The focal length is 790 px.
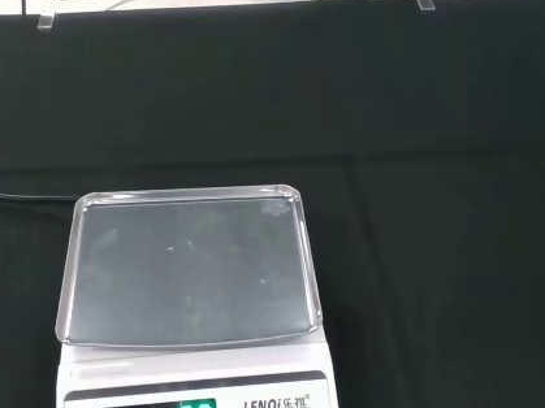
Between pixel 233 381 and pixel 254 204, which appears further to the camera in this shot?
pixel 254 204

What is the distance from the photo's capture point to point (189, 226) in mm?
622

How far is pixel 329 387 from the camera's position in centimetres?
54.4

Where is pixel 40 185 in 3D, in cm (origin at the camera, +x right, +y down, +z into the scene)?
(-22.6, -1.8, 76.3)

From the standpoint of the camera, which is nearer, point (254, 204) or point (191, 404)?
point (191, 404)

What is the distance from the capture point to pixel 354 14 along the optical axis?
1027 mm

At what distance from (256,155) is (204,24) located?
0.913ft

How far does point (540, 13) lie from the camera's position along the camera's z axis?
1033 millimetres

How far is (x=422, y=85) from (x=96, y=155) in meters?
0.373

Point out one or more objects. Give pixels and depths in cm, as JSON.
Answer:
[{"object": "scale", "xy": [191, 335], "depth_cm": 54.5}]

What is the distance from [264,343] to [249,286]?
45 millimetres

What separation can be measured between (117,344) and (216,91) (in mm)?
422

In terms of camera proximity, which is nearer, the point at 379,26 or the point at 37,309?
the point at 37,309

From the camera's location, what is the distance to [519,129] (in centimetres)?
84.8

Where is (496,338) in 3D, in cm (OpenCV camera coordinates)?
(17.3, 10.5, 63.7)

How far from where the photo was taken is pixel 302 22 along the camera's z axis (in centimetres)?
101.1

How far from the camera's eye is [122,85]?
0.897 meters

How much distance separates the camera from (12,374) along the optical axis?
23.46 inches
